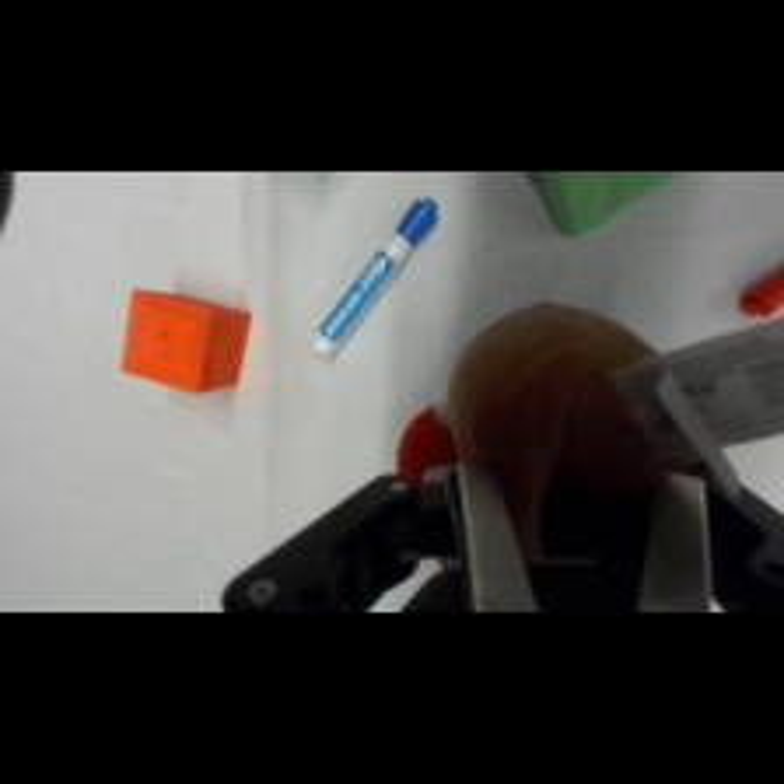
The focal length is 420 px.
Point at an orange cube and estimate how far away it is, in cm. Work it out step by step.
Pixel: (183, 341)
Edge pixels: (175, 386), (192, 300)
Span in the image = sqrt((192 - 175)**2 + (386 - 300)**2) = 88 px
Actual span ~ 5.6 cm
Depth = focal length * actual span / span in the image = 420 * 5.6 / 88 = 26.7 cm
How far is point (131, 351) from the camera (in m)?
0.273
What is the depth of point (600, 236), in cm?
27.2
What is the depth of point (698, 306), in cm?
27.0
